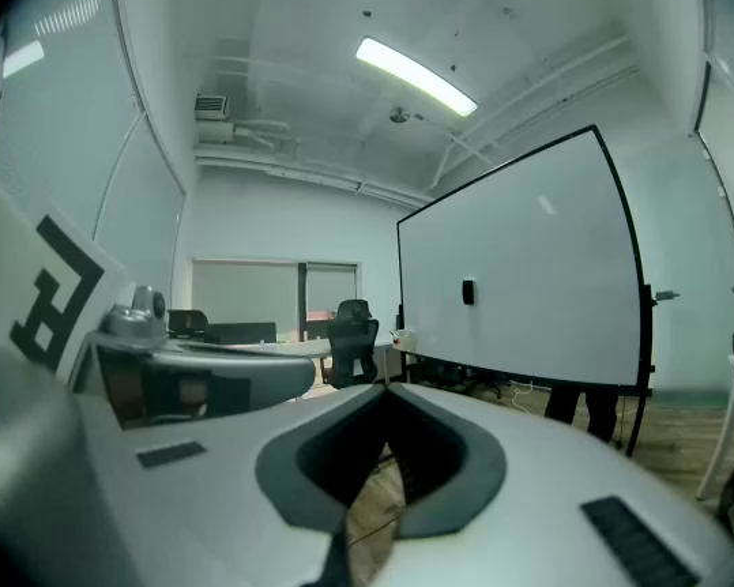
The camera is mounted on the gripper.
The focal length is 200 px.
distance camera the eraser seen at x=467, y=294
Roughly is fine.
approx. 0.84m
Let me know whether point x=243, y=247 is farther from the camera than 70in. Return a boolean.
true
